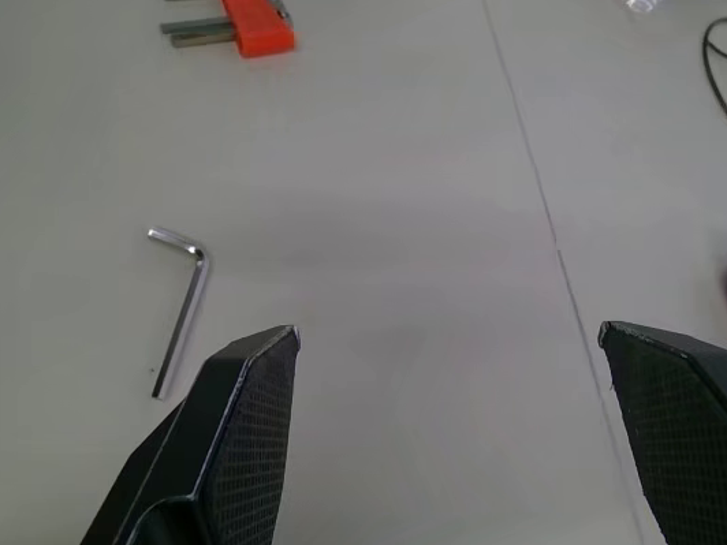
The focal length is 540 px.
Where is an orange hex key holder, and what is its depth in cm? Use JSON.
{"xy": [258, 22], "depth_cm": 28.3}
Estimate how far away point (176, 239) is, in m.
0.234
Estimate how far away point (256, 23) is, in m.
0.281
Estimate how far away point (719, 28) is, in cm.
48.9
